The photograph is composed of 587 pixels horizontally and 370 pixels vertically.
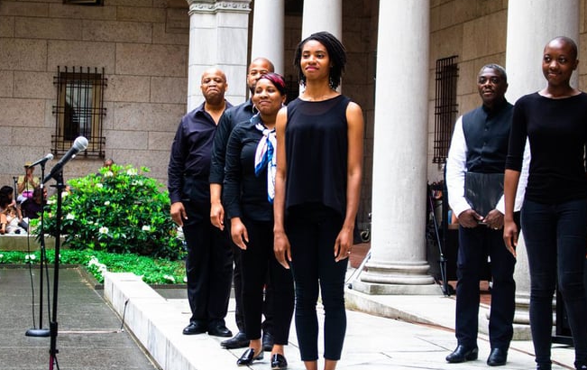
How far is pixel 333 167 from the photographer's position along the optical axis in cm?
529

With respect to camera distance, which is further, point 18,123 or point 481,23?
point 18,123

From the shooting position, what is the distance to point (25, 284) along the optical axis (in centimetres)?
1351

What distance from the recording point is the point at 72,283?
13531 mm

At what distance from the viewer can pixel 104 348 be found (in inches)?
334

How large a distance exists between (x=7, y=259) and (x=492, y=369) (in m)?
11.2

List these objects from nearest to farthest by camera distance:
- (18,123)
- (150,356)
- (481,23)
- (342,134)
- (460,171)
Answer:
(342,134)
(460,171)
(150,356)
(481,23)
(18,123)

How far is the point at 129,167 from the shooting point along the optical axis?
58.8 feet

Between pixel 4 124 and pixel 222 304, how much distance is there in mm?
17896

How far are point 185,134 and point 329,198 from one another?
2625mm

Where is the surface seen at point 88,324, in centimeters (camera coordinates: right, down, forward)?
(-182, 124, 984)

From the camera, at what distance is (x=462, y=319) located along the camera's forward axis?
22.0 feet

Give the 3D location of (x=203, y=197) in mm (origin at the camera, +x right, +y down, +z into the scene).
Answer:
(-619, 84, 7607)

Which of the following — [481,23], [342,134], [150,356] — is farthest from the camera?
[481,23]

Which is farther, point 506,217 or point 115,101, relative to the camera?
point 115,101

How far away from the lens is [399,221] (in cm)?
1077

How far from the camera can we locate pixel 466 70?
17.9 metres

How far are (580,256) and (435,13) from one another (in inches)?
564

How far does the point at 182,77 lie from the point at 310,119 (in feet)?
65.7

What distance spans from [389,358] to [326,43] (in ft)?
7.56

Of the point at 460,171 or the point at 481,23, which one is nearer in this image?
the point at 460,171

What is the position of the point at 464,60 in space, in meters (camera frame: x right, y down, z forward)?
(2.77, -2.00, 17.93)

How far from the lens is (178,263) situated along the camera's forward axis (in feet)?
52.9
